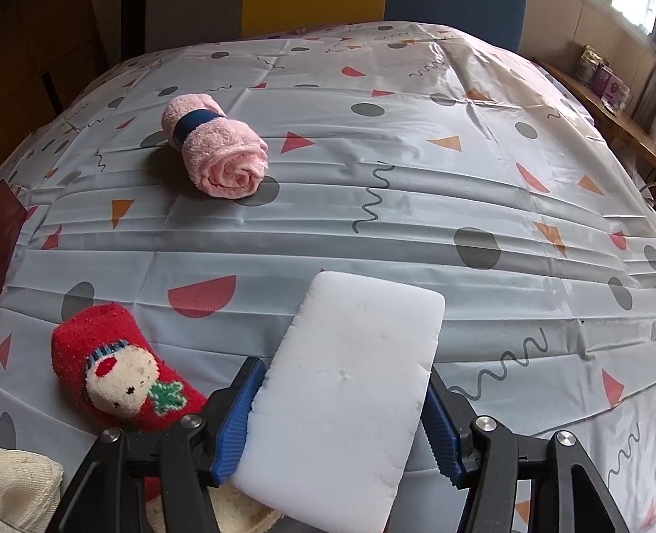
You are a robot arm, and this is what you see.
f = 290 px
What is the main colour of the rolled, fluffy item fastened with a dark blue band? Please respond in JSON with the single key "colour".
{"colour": "pink"}
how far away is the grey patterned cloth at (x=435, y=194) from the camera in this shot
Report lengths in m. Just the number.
0.177
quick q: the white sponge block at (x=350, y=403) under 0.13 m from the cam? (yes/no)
Yes.
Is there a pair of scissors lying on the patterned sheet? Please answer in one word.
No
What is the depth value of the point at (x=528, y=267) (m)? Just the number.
0.147
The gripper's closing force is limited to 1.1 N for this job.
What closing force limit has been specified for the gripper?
1.1 N
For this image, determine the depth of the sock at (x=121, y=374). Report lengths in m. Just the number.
0.083
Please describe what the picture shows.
A gripper with blue-padded fingers is positioned around a white rectangular block on a pale sheet printed with geometric shapes, with a red festive knitted item and a rolled pink fluffy item nearby.
